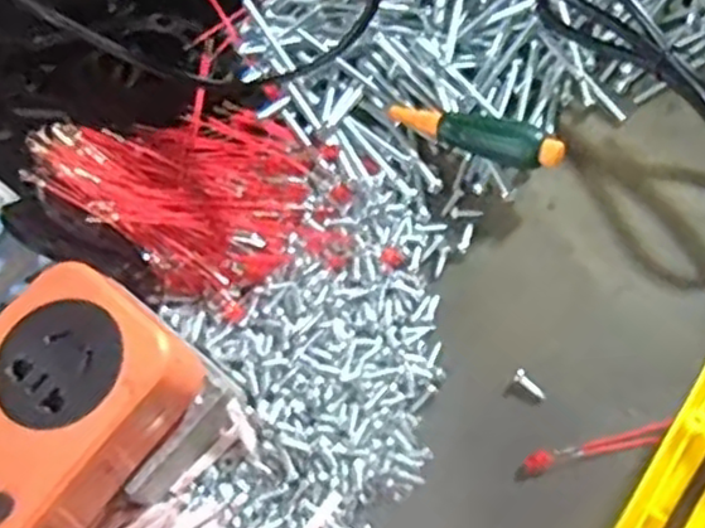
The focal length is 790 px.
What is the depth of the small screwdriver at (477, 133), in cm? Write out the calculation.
Edge pixels: (388, 117), (566, 157)
Actual span parallel to the image plane ≈ 7.5 cm
Apparent span = √((566 - 388)² + (157 - 117)²) = 182 px
Distance from the camera = focal length × actual span / apparent span = 790 × 7.5 / 182 = 32.6 cm
